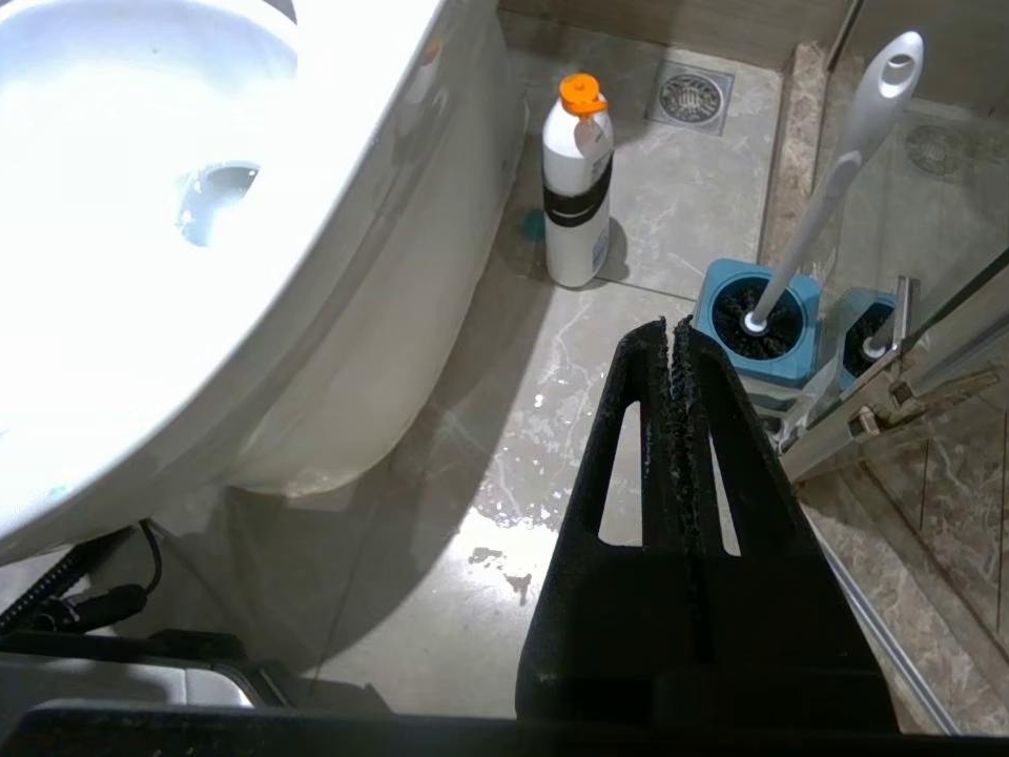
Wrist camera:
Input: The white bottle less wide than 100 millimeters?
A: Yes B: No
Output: A
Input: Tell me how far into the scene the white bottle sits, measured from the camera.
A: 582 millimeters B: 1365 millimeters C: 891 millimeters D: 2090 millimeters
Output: A
